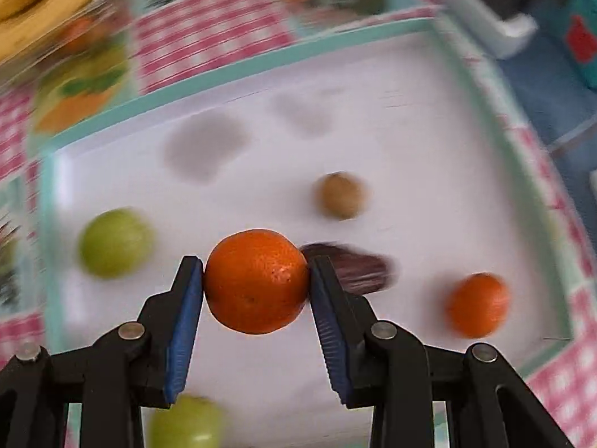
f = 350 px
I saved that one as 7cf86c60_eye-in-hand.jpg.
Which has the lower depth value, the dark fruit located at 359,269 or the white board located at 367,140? The nearer one is the dark fruit.
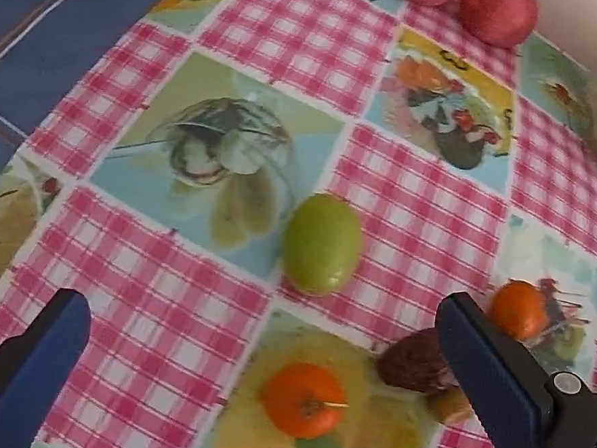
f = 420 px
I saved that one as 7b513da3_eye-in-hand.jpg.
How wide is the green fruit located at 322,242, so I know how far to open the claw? 4 cm or so.
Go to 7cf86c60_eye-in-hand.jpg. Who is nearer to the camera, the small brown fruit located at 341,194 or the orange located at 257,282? I'd say the orange.
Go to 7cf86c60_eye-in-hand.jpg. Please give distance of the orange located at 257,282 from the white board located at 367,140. Roughly 13 cm in a straight line.
